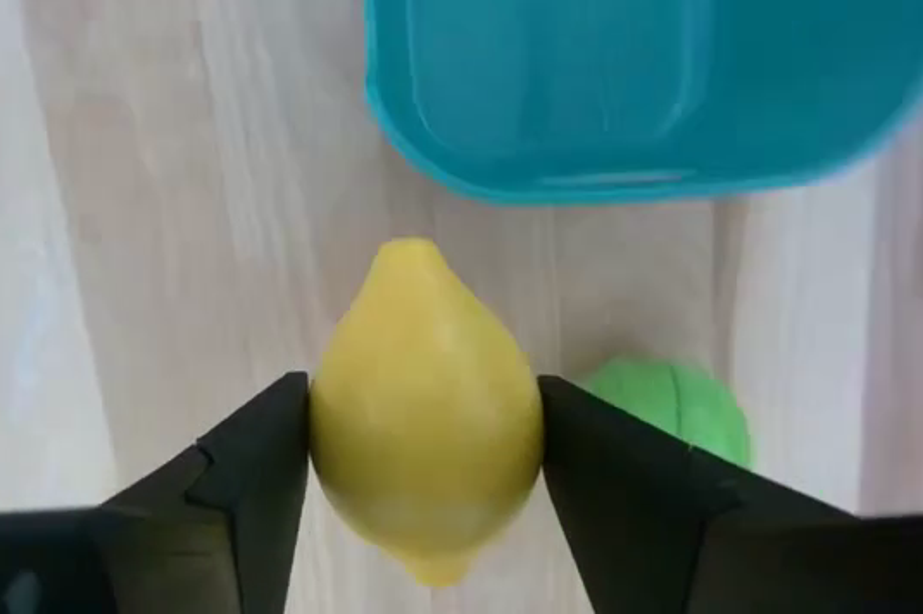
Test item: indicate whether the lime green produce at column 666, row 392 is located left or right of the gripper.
right
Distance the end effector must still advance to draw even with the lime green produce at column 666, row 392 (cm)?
2.9
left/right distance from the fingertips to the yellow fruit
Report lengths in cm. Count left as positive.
0.3
